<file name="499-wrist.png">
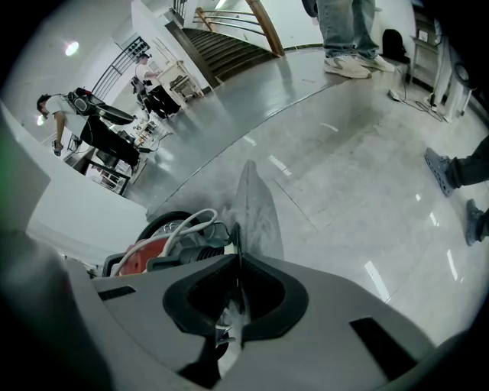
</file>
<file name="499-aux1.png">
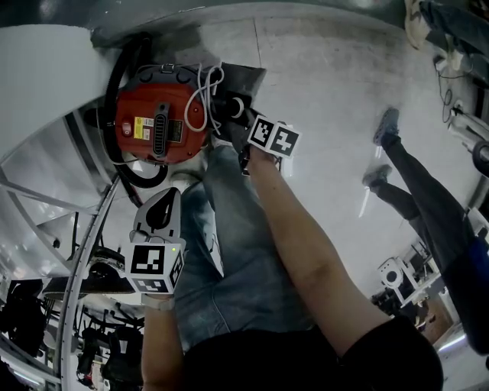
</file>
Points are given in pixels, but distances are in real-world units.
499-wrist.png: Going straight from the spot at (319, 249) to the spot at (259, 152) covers 43 cm.
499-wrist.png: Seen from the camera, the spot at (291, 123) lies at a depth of 39 cm.
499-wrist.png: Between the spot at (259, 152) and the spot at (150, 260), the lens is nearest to the spot at (150, 260).
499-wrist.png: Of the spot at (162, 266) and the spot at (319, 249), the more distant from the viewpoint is the spot at (319, 249).
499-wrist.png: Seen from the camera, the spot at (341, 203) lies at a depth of 38 cm.
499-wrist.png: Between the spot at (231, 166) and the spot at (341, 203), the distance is 47 cm.
